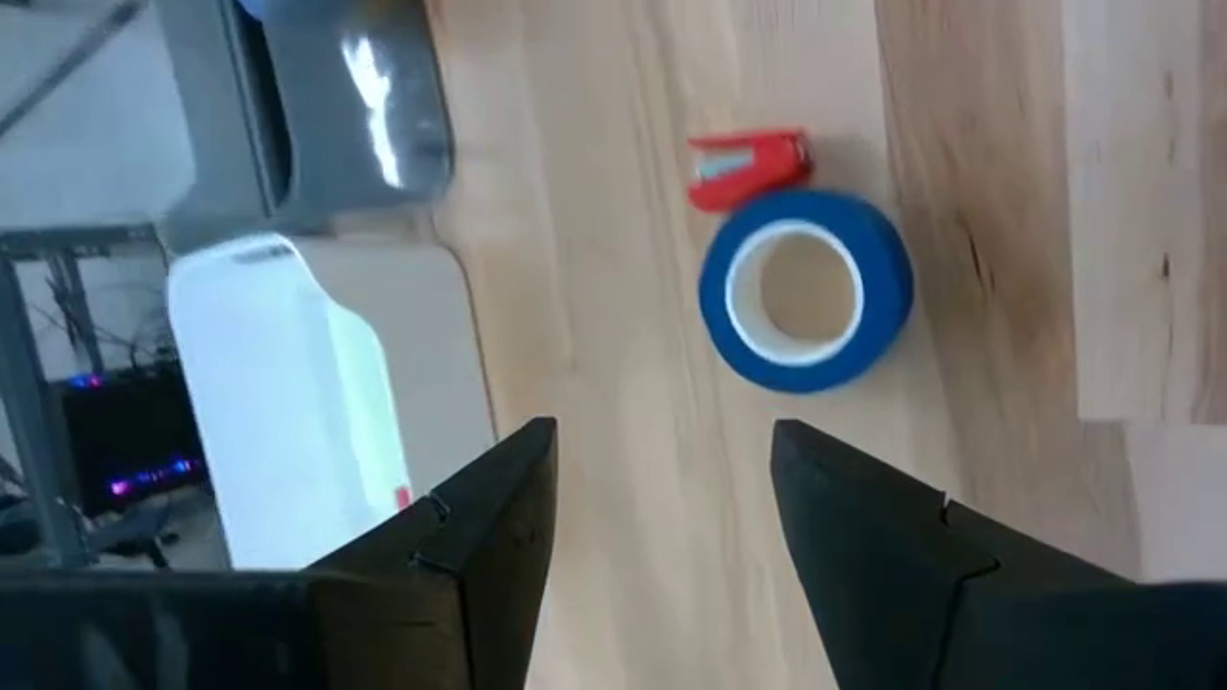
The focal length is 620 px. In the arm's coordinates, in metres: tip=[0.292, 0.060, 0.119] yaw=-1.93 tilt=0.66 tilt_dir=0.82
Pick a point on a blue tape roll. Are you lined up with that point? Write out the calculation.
Blue tape roll: at (790, 365)
Where the gripper would land if lowered vertically: (836, 387)
Offset right in the picture ≈ -0.014 m
Offset up in the picture ≈ 0.005 m
Picture right, in the arm's axes = (cos(yaw), sin(yaw)) = (cos(-1.93), sin(-1.93)) = (-0.352, -0.936)
Picture up, in the arm's axes = (-sin(yaw), cos(yaw)) = (0.936, -0.352)
Move = offset right × picture right + offset up × picture up = -0.014 × (-0.352, -0.936) + 0.005 × (0.936, -0.352) = (0.010, 0.011) m
New position = tip + move = (0.292, 0.060) + (0.010, 0.011) = (0.302, 0.071) m
Distance to move = √(0.010² + 0.011²) = 0.015 m
Lined up (within 0.02 m)? 0.015 < 0.02, so yes
